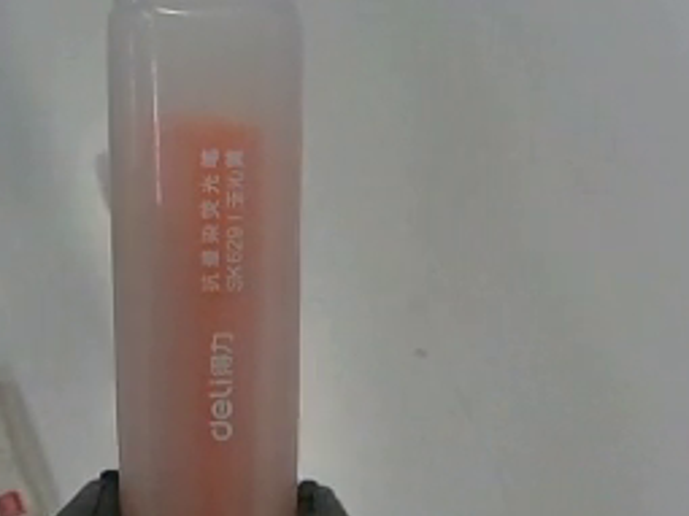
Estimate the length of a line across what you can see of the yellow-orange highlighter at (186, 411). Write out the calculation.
Actual size: about 2.3 cm
Edge pixels: (117, 411), (295, 411)
Size in pixels = 295 - 117 = 178 px
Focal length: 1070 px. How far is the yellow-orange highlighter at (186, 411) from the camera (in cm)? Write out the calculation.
Depth = focal length * actual size / size in pixels = 1070 * 2.3 / 178 = 13.8 cm
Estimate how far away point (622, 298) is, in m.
0.38
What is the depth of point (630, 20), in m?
0.41
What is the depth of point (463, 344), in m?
0.37
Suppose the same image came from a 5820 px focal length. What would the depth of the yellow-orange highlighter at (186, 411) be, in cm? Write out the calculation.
Depth = focal length * actual size / size in pixels = 5820 * 2.3 / 178 = 75.2 cm
